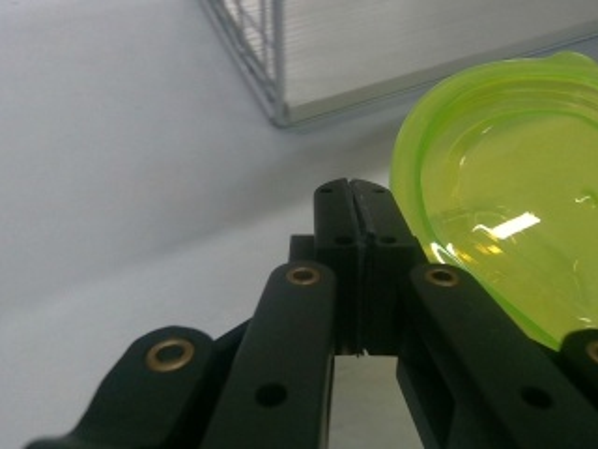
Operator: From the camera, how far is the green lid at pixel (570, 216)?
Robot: The camera is separated from the green lid at pixel (570, 216) by 0.171 m.
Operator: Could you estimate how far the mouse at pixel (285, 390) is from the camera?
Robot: I can't tell, because I don't see any mouse.
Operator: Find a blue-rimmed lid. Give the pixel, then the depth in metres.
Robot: This image doesn't seem to have a blue-rimmed lid in it.
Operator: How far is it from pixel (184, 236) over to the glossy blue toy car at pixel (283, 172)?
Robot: There isn't a glossy blue toy car in this view.
